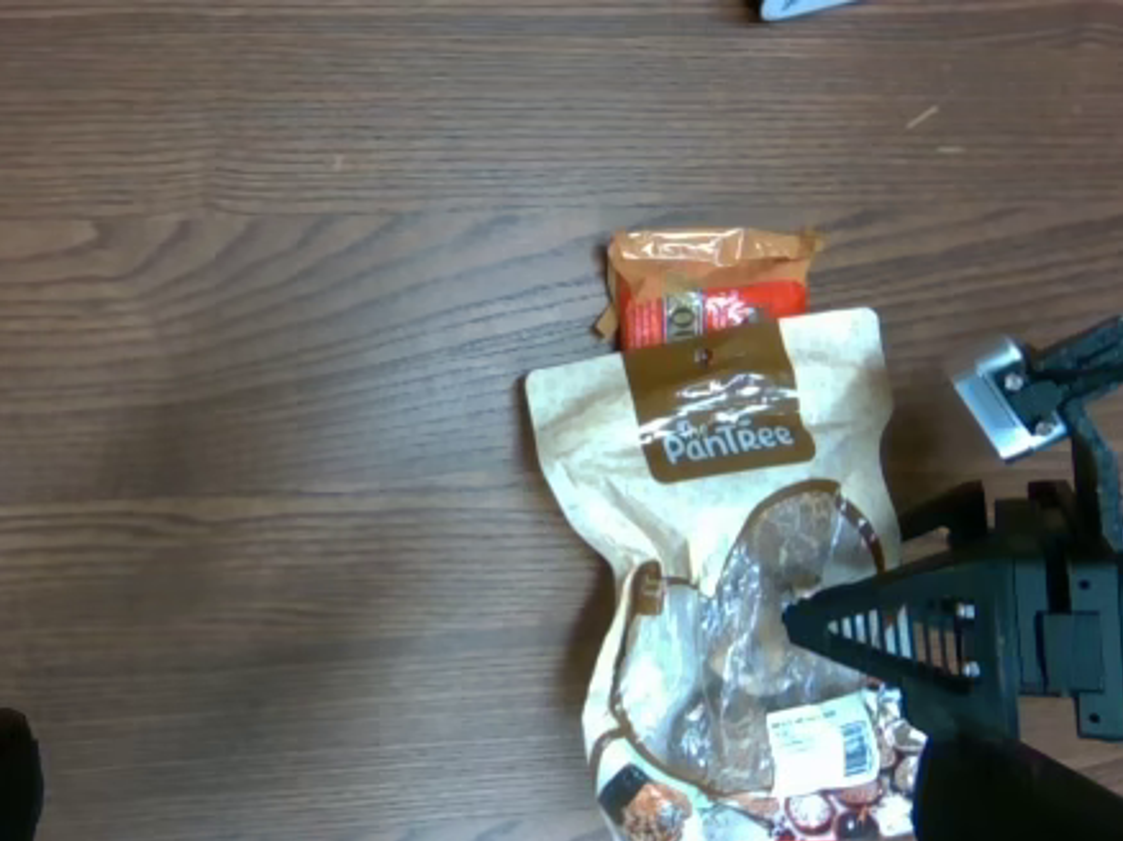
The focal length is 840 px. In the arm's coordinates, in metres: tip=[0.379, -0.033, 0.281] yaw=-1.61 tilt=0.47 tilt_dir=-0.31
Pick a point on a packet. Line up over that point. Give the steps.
Packet: at (708, 437)
Going straight down, the gripper lands at: (379, 531)
Offset right in the image ≈ 0.140 m
Offset up in the image ≈ 0.044 m
Image right, in the arm's axes = (cos(yaw), sin(yaw)) = (cos(-1.61), sin(-1.61)) = (-0.039, -0.999)
Image up, in the arm's axes = (-sin(yaw), cos(yaw)) = (0.999, -0.039)
Move = offset right × image right + offset up × image up = 0.140 × (-0.039, -0.999) + 0.044 × (0.999, -0.039) = (0.038, -0.142) m
Target = tip + move = (0.379, -0.033) + (0.038, -0.142) = (0.417, -0.175) m
Length of the move = √(0.038² + (-0.142)²) = 0.147 m
Lined up before moving (within 0.02 m)? 0.147 ≥ 0.02, so no
